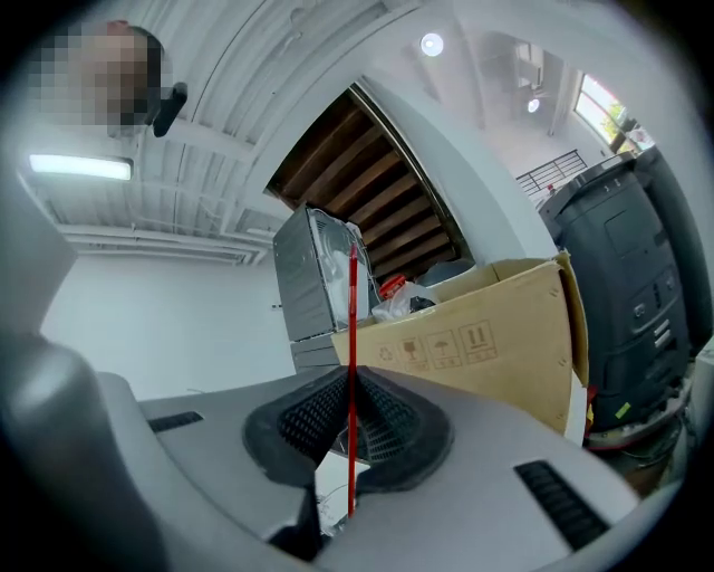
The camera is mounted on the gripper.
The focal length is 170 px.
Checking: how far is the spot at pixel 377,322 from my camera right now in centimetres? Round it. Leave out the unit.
65

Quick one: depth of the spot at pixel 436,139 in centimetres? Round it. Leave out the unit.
58

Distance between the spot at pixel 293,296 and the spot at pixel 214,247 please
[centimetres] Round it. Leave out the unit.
187

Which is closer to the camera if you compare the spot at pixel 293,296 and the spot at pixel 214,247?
spot at pixel 293,296

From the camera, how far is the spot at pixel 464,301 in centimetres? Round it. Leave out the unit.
25

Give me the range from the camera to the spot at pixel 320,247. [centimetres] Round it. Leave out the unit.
100

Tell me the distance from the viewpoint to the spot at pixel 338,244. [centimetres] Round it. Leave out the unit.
114

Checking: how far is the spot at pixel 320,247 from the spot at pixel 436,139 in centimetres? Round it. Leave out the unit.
83

